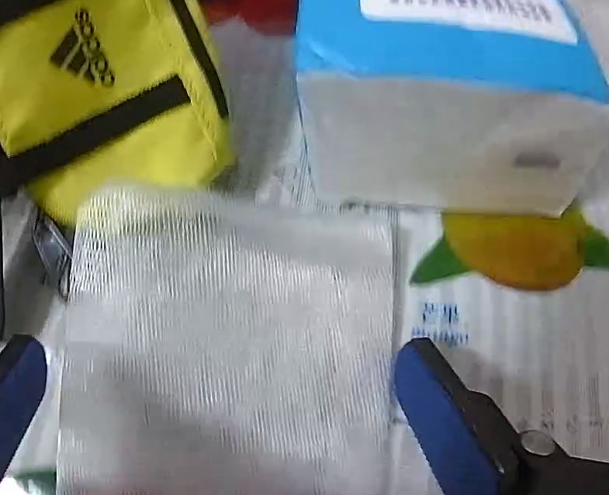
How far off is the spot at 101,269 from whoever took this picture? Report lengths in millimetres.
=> 135 mm
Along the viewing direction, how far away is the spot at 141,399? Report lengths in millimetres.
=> 123 mm
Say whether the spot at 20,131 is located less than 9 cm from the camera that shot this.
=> no
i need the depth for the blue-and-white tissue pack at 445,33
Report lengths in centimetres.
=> 11 cm
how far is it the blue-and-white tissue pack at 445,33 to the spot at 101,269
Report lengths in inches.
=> 5 in
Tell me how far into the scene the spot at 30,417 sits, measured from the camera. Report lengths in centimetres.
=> 9 cm
